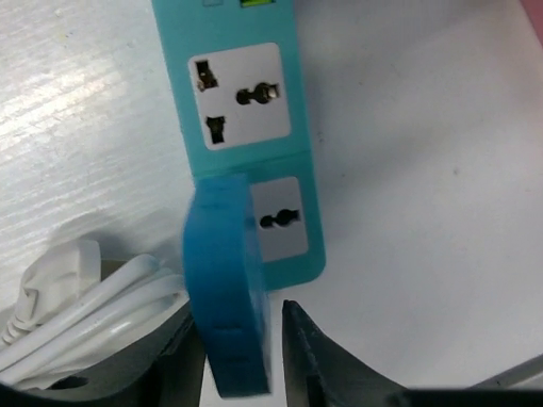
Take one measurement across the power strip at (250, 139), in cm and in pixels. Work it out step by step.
Physical size ≈ 4.6 cm
Endpoints: (187, 148), (308, 132)
Apparent size = √((308 − 187)² + (148 − 132)²) = 122 px
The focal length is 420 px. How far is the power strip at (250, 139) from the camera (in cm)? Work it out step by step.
Distance from the camera = focal length × physical size ÷ apparent size = 420 × 4.6 ÷ 122 = 15.8 cm
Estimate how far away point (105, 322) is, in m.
0.165
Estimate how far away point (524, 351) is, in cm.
25.8
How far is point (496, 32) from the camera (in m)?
0.192
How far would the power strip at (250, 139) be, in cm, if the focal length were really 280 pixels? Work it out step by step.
Distance from the camera = focal length × physical size ÷ apparent size = 280 × 4.6 ÷ 122 = 10.6 cm
